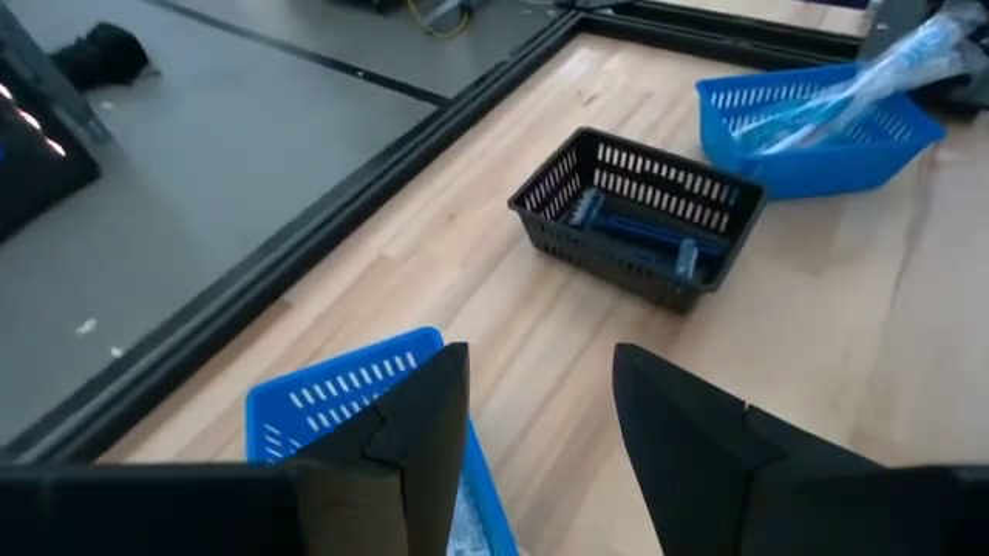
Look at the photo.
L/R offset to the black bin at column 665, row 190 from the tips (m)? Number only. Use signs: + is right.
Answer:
0.121
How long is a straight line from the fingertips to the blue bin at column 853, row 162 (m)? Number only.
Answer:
0.392
